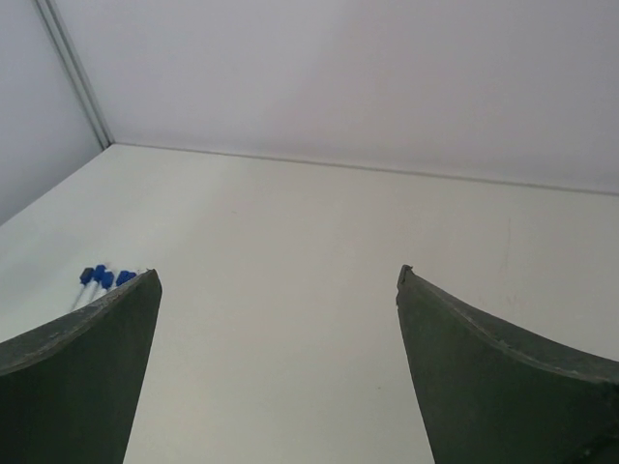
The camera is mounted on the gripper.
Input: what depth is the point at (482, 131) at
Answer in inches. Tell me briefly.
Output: It's about 27.5 in away.
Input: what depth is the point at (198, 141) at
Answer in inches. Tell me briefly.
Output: It's about 36.6 in away.
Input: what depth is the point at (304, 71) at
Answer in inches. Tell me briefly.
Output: It's about 29.0 in away.
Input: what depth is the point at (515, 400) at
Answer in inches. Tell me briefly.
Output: It's about 3.0 in away.
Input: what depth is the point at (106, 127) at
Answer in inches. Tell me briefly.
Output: It's about 39.7 in away.
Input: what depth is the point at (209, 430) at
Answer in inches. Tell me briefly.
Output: It's about 16.9 in away.
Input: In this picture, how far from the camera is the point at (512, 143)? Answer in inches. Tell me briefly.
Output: Close to 27.3 in.
